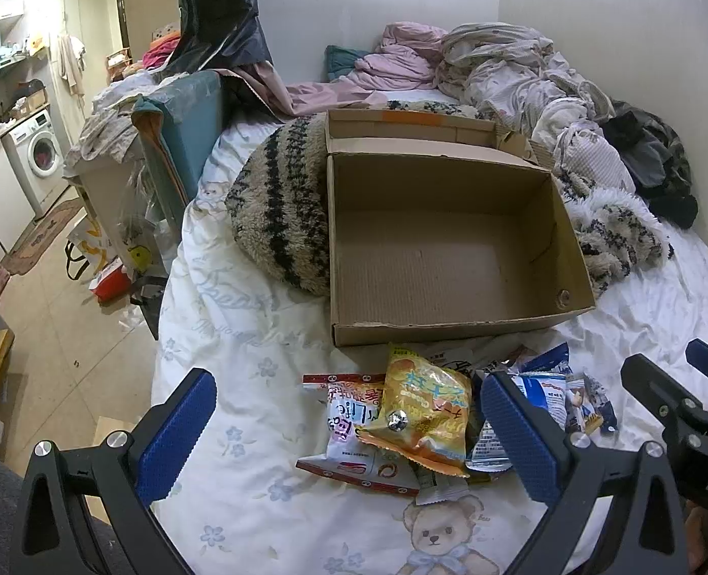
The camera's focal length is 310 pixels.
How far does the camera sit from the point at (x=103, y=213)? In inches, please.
27.0

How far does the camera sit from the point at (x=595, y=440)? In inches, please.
9.2

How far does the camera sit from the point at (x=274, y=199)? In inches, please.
14.8

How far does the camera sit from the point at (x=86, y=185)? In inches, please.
24.3

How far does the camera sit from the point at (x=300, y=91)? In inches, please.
44.3

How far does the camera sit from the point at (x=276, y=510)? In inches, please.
8.2

